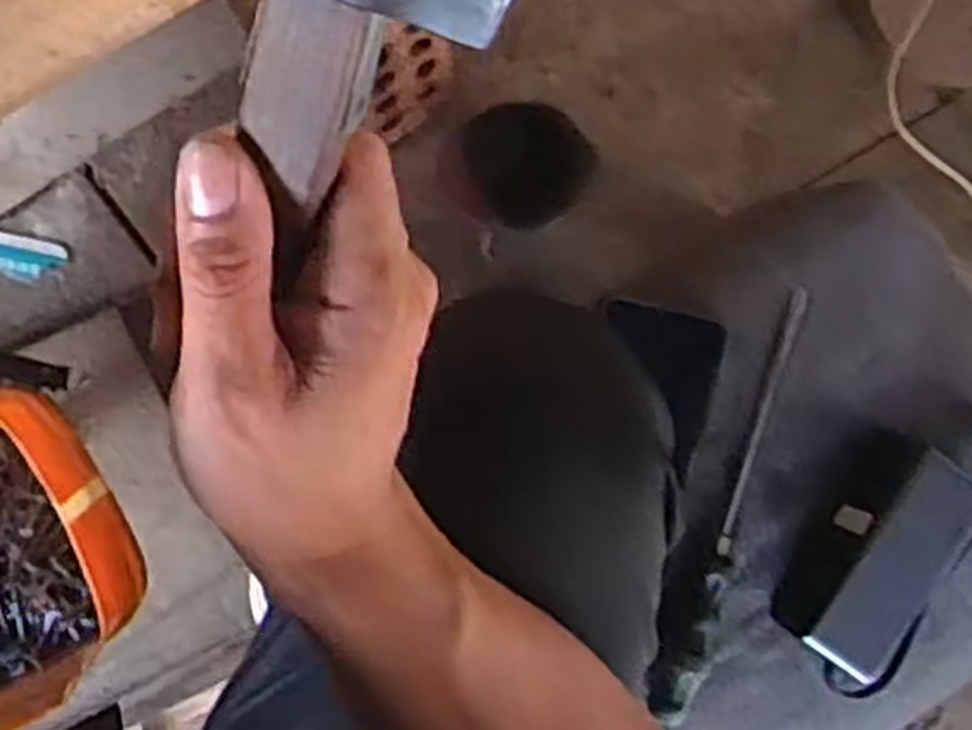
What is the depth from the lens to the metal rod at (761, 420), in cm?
66.0
